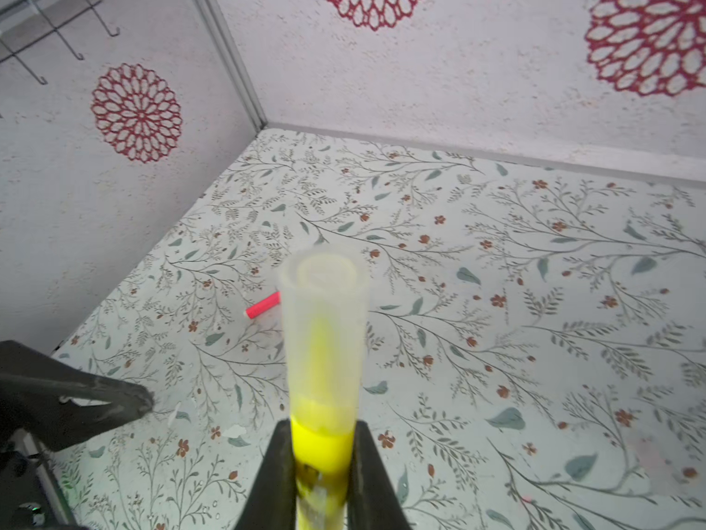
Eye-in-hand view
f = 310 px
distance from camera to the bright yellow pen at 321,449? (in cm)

7.7 centimetres

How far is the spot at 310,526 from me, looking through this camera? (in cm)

5.8 centimetres

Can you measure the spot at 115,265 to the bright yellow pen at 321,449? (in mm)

747 millimetres

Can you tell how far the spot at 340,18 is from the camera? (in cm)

52.0 centimetres

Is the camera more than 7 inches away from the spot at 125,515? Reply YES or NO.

YES

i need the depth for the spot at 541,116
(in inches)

19.3 inches

